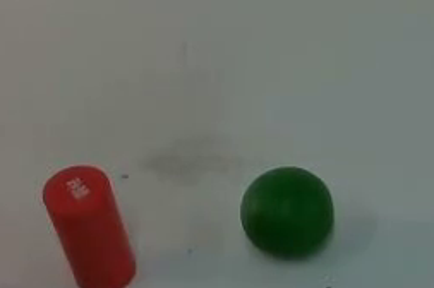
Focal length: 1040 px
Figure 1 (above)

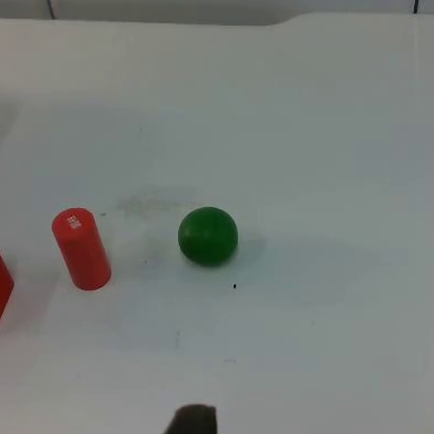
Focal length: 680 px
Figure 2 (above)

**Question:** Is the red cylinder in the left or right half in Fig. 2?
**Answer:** Left

